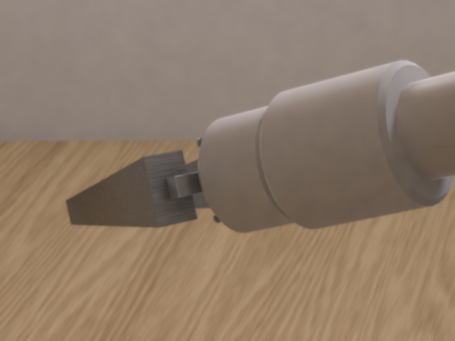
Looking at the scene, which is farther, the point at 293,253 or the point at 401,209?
the point at 293,253

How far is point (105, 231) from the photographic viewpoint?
2773 millimetres

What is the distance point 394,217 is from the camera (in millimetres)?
2804

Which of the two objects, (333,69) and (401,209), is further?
(333,69)

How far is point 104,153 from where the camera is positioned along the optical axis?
9.997 ft

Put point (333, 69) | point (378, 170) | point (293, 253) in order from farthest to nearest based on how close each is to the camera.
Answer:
point (333, 69) > point (293, 253) > point (378, 170)

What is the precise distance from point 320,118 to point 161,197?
0.092 m

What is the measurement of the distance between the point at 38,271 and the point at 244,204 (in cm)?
188.0

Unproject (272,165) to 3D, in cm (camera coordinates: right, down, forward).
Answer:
(2.2, -0.2, 78.3)

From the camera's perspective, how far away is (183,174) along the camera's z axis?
813mm

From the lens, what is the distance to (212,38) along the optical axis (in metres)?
3.001

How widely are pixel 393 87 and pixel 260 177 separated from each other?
0.268 feet

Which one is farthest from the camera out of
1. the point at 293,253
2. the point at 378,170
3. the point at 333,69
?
the point at 333,69

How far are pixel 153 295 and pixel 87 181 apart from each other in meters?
0.426

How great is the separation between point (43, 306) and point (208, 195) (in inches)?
69.83

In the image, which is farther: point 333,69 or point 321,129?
point 333,69

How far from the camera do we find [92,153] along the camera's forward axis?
3045 mm

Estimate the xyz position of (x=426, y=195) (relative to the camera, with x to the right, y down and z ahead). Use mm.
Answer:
(93, 12, 766)

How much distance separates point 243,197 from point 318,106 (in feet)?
0.209

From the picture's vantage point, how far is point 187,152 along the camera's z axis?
3044 mm

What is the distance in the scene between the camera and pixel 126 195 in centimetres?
81.8

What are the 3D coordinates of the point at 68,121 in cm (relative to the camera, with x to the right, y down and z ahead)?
(-29.9, -9.2, 308.1)

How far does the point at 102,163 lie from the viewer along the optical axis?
9.873ft
